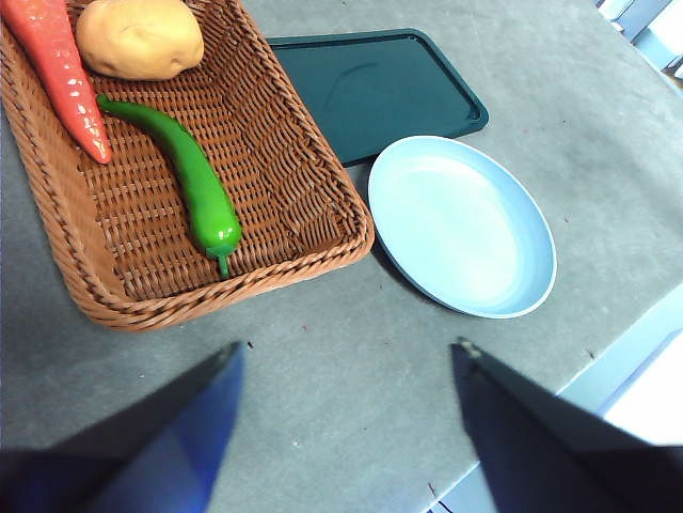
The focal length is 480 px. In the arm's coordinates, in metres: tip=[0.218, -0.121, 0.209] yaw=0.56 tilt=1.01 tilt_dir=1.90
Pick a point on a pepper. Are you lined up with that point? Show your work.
Pepper: at (217, 230)
Going straight down, the gripper lands at: (235, 486)
Error right in the picture ≈ -0.038 m
Error up in the picture ≈ 0.143 m
Picture right, in the arm's axes = (cos(yaw), sin(yaw)) = (cos(0.56), sin(0.56)) = (0.847, 0.531)
Picture up, in the arm's axes = (-sin(yaw), cos(yaw)) = (-0.531, 0.847)
Move = error right * picture right + error up * picture up = -0.038 * (0.847, 0.531) + 0.143 * (-0.531, 0.847) = (-0.108, 0.101) m
New position = tip + move = (0.218, -0.121) + (-0.108, 0.101) = (0.110, -0.020) m
Distance to move = sqrt((-0.108)^2 + 0.101^2) = 0.148 m
Lined up (within 0.02 m)? 0.148 >= 0.02, so no
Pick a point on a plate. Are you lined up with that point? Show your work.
Plate: at (461, 227)
Going straight down, the gripper lands at: (235, 486)
Error right in the picture ≈ 0.187 m
Error up in the picture ≈ 0.239 m
Picture right, in the arm's axes = (cos(yaw), sin(yaw)) = (cos(0.56), sin(0.56)) = (0.847, 0.531)
Picture up, in the arm's axes = (-sin(yaw), cos(yaw)) = (-0.531, 0.847)
Move = error right * picture right + error up * picture up = 0.187 * (0.847, 0.531) + 0.239 * (-0.531, 0.847) = (0.031, 0.302) m
New position = tip + move = (0.218, -0.121) + (0.031, 0.302) = (0.249, 0.181) m
Distance to move = sqrt(0.031^2 + 0.302^2) = 0.304 m
Lined up (within 0.02 m)? 0.304 >= 0.02, so no
